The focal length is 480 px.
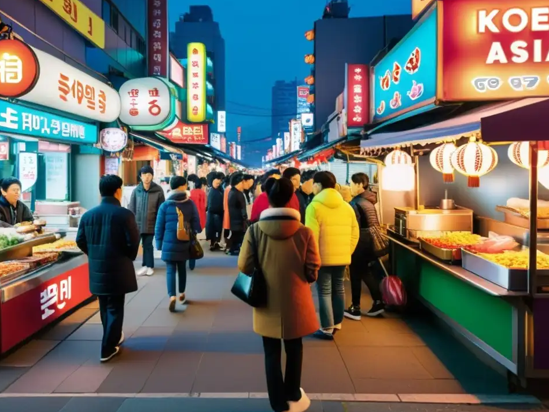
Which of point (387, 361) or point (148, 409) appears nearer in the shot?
point (148, 409)

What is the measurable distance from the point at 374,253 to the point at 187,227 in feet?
9.35

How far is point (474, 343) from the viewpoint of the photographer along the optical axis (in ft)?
17.0

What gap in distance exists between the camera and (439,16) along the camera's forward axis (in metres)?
6.87

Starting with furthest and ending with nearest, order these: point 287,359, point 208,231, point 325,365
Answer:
point 208,231
point 325,365
point 287,359

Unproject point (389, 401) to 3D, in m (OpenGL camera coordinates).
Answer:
(1.03, -1.75, -4.29)

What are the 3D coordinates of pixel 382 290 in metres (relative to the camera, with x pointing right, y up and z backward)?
(1.58, -1.23, -7.03)

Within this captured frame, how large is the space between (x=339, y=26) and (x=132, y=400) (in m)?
38.8

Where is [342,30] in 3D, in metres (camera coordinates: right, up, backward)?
(5.53, 14.18, -38.99)

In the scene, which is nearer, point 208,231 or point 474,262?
point 474,262

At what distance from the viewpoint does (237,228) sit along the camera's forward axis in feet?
39.7

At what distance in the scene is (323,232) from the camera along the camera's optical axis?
5.85 metres

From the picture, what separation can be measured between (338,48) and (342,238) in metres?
36.2

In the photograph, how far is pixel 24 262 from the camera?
20.1 feet

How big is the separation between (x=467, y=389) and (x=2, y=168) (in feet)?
42.2

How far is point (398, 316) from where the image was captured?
23.4ft

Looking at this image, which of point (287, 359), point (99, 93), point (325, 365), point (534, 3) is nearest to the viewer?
point (287, 359)

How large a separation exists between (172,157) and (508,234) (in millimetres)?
15980

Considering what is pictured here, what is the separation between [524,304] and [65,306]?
230 inches

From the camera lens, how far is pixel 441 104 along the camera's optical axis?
23.3 ft

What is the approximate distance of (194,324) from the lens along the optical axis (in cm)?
668

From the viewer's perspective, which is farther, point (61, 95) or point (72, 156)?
point (72, 156)

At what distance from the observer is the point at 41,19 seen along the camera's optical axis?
1041cm
